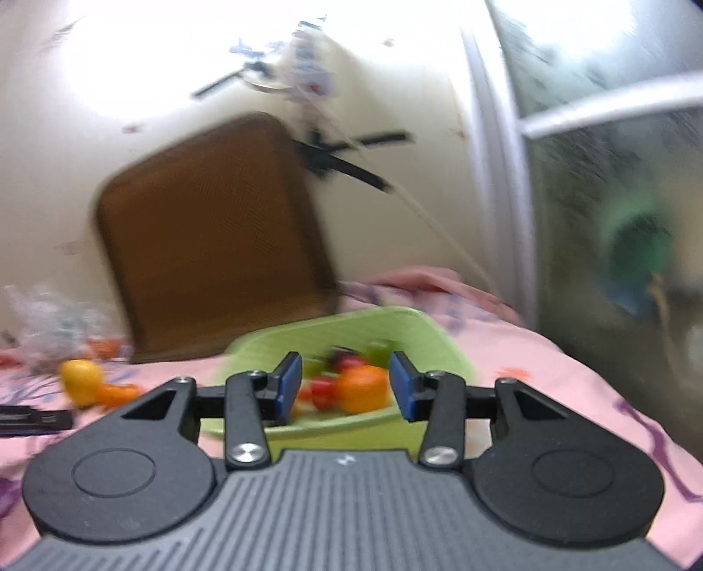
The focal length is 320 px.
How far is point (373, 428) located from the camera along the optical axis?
166 mm

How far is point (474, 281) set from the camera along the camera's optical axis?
1.790 ft

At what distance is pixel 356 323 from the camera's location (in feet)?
1.085

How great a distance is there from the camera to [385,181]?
506mm

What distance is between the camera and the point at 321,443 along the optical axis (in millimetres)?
167

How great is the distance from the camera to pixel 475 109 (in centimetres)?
44.7

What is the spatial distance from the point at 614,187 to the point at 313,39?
461 mm

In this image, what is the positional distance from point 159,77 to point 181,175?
212 millimetres

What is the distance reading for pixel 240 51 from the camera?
0.441m

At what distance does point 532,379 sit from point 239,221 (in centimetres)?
43.9

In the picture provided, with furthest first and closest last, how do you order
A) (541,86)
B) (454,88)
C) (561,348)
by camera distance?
(454,88)
(561,348)
(541,86)

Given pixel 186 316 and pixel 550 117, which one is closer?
pixel 550 117

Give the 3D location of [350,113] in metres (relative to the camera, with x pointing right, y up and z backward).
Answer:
(0.012, 0.268, -0.480)

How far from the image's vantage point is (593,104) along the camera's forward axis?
0.807 feet

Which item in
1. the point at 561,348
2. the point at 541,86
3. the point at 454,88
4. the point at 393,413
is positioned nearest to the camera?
the point at 393,413

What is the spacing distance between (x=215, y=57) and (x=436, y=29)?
15.62 inches

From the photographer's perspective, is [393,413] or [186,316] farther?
[186,316]

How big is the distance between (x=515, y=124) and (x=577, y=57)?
6.82 inches

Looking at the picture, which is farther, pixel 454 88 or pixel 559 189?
pixel 454 88

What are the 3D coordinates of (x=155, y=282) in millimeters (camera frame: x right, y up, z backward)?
(-320, -5, -495)

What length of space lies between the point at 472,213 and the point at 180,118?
1.739ft

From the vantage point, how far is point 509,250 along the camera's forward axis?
49.7cm

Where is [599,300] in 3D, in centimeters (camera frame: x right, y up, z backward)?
(33.0, -2.7, -32.4)
